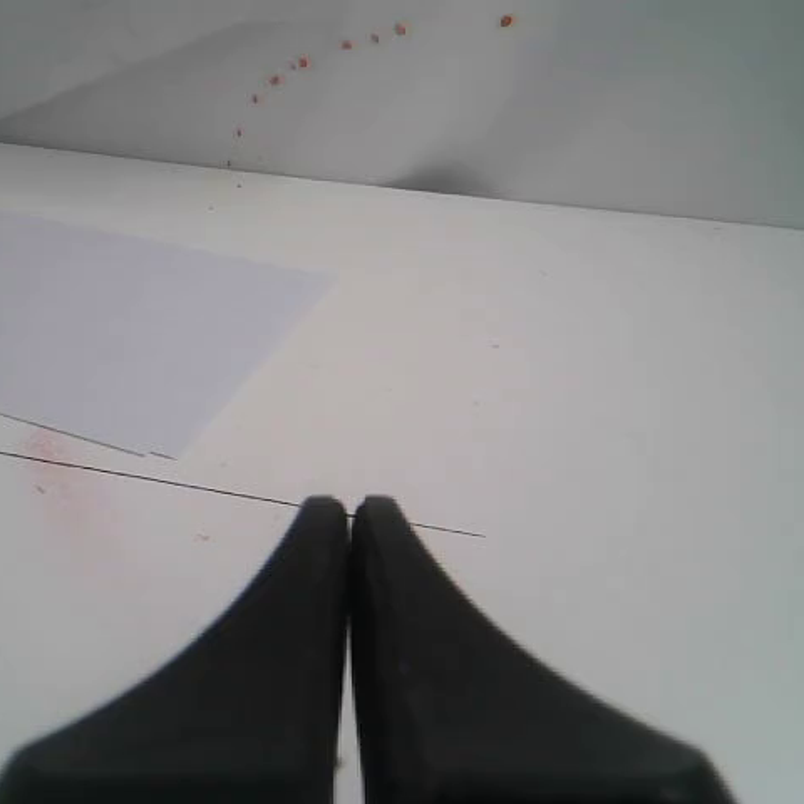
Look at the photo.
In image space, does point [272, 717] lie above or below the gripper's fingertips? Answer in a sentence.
Point [272, 717] appears below the gripper's fingertips in the image.

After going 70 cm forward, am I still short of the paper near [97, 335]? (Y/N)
N

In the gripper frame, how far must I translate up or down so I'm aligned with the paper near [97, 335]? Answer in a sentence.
Move the gripper 8.1 cm down.

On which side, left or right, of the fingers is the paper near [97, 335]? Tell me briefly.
Left, judging by the image.

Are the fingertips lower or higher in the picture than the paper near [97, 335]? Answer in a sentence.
In the picture, the fingertips appear lower than the paper near [97, 335].

